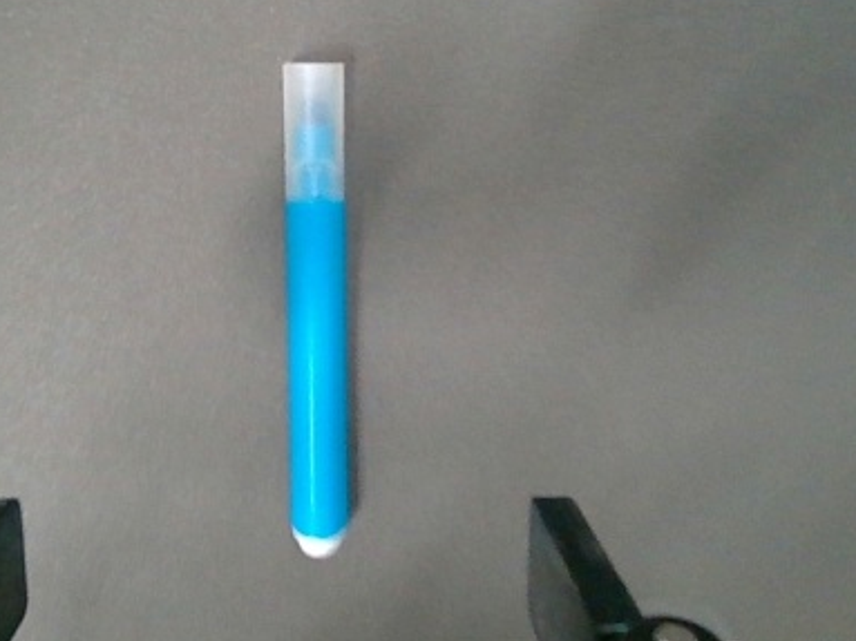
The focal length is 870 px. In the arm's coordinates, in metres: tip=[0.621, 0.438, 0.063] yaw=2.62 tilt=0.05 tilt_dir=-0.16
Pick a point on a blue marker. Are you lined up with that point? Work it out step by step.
Blue marker: pixel (314, 88)
Where the gripper would land: (285, 412)
Offset right in the picture ≈ 0.009 m
Offset up in the picture ≈ 0.086 m
Picture right, in the arm's axes = (cos(yaw), sin(yaw)) = (cos(2.62), sin(2.62)) = (-0.867, 0.498)
Picture up, in the arm's axes = (-sin(yaw), cos(yaw)) = (-0.498, -0.867)
Move = offset right × picture right + offset up × picture up = 0.009 × (-0.867, 0.498) + 0.086 × (-0.498, -0.867) = (-0.051, -0.070) m
Goal = tip + move = (0.621, 0.438) + (-0.051, -0.070) = (0.570, 0.368) m
Length of the move = √((-0.051)² + (-0.070)²) = 0.087 m
Lined up (within 0.02 m)? 0.087 ≥ 0.02, so no
